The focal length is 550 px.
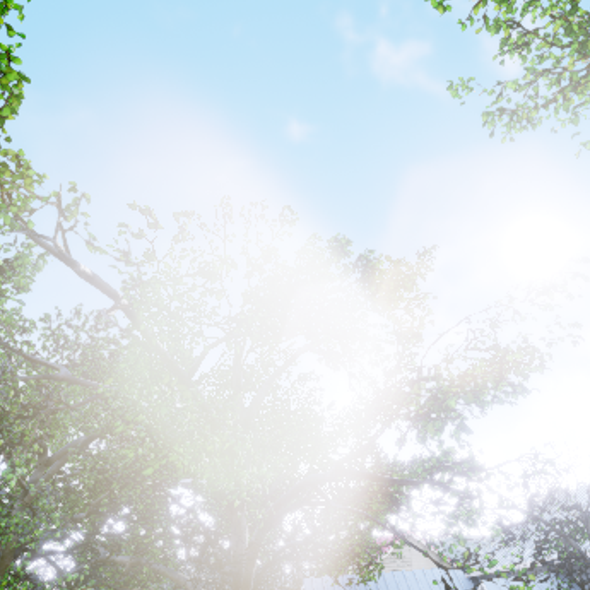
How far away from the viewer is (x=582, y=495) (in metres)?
23.1

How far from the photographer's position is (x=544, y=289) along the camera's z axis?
6816 millimetres

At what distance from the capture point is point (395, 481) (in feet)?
29.7

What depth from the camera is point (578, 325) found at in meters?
7.45

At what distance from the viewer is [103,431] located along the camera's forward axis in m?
29.4

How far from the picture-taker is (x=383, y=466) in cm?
1245

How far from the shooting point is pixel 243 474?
10.1 metres

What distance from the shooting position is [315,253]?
1057cm

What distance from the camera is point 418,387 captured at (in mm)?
7586
